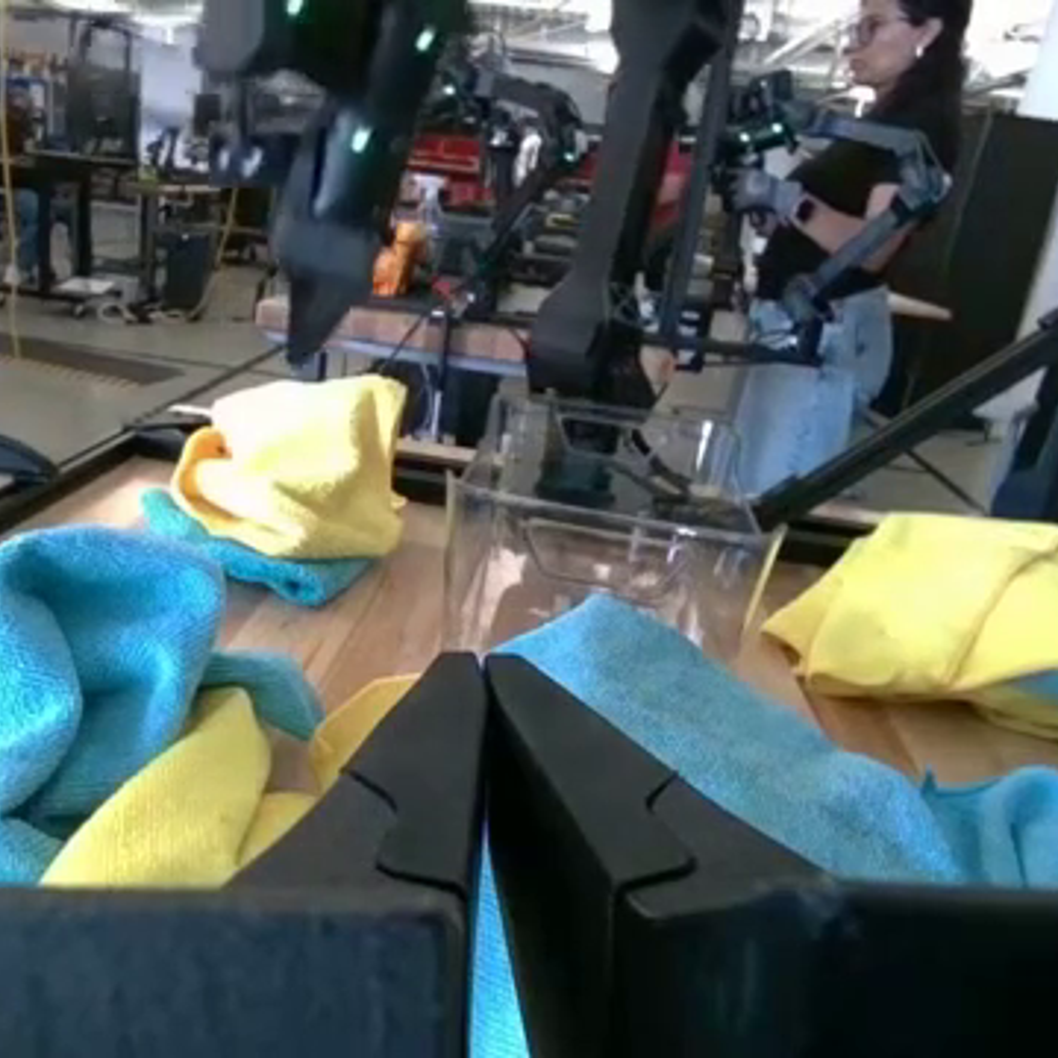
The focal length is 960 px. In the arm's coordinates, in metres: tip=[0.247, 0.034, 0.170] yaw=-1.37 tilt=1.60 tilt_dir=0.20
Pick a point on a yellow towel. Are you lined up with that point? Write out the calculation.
Yellow towel: pixel (283, 471)
Spot straight below the gripper: below the image
Error right in the image ≈ -0.072 m
Error up in the image ≈ 0.433 m
Image right, in the arm's axes = (cos(yaw), sin(yaw)) = (cos(-1.37), sin(-1.37)) = (0.199, -0.980)
Image up, in the arm's axes = (-sin(yaw), cos(yaw)) = (0.980, 0.199)
Move = error right × image right + error up × image up = -0.072 × (0.199, -0.980) + 0.433 × (0.980, 0.199) = (0.410, 0.157) m
New position = tip + move = (0.247, 0.034) + (0.410, 0.157) = (0.657, 0.191) m
Distance to move = √(0.410² + 0.157²) = 0.439 m
Lined up (within 0.02 m)? 0.439 ≥ 0.02, so no
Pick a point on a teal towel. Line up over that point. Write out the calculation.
Teal towel: pixel (16, 703)
Spot straight below the gripper: below the image
Error right in the image ≈ -0.121 m
Error up in the image ≈ 0.163 m
Image right, in the arm's axes = (cos(yaw), sin(yaw)) = (cos(-1.37), sin(-1.37)) = (0.199, -0.980)
Image up, in the arm's axes = (-sin(yaw), cos(yaw)) = (0.980, 0.199)
Move = error right × image right + error up × image up = -0.121 × (0.199, -0.980) + 0.163 × (0.980, 0.199) = (0.136, 0.151) m
New position = tip + move = (0.247, 0.034) + (0.136, 0.151) = (0.383, 0.185) m
Distance to move = √(0.136² + 0.151²) = 0.203 m
Lined up before moving (within 0.02 m)? 0.203 ≥ 0.02, so no
